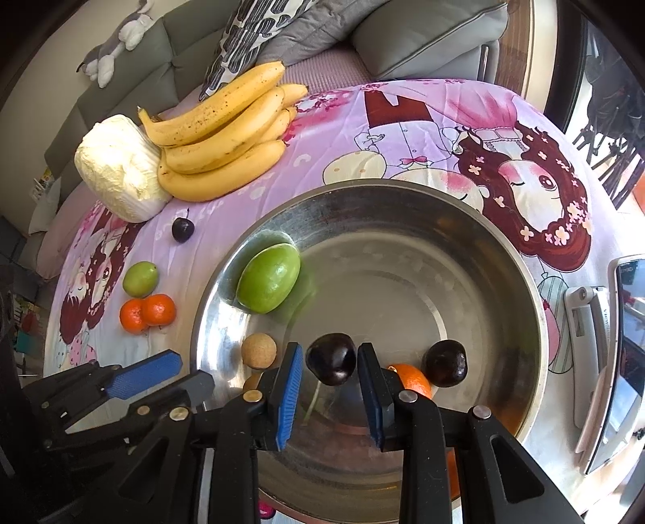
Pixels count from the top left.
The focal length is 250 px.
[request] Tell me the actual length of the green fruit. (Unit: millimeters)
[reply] 56 mm
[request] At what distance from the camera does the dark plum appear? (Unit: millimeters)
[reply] 123 mm
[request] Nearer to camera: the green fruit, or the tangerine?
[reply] the tangerine
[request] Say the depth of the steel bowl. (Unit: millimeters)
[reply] 179 mm
